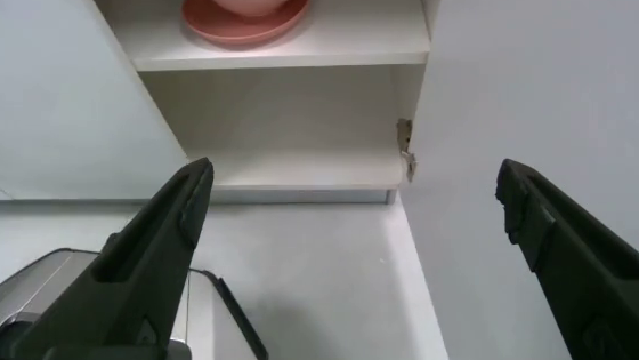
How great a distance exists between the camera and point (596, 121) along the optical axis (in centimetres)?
20.2

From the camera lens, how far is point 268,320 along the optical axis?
68.4cm

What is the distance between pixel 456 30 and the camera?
0.365 metres

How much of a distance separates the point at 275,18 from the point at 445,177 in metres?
0.286

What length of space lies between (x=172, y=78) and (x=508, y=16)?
2.470 ft

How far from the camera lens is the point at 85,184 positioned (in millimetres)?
684

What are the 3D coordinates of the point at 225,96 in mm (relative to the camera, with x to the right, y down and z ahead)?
(-207, -182, 813)

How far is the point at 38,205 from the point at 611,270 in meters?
1.035

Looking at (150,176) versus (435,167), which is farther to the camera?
(150,176)

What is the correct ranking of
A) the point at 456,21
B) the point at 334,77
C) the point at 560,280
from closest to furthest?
the point at 560,280 → the point at 456,21 → the point at 334,77

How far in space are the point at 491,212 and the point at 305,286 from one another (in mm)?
452

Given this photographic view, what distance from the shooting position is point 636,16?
169 millimetres

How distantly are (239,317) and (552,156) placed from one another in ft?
1.350

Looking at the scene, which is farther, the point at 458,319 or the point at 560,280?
the point at 458,319

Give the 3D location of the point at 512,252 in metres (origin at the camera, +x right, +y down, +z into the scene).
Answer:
(0.165, 0.062, 0.310)

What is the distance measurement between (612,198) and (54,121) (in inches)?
25.20

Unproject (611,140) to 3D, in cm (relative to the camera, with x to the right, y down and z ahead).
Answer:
(15.7, -2.2, 19.3)

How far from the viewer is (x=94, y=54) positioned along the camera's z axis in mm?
426

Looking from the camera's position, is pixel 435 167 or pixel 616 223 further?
pixel 435 167

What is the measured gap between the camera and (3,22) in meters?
0.390

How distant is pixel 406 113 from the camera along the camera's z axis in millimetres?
621

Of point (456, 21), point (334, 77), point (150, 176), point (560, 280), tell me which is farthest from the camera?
point (334, 77)

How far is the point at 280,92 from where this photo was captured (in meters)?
0.810
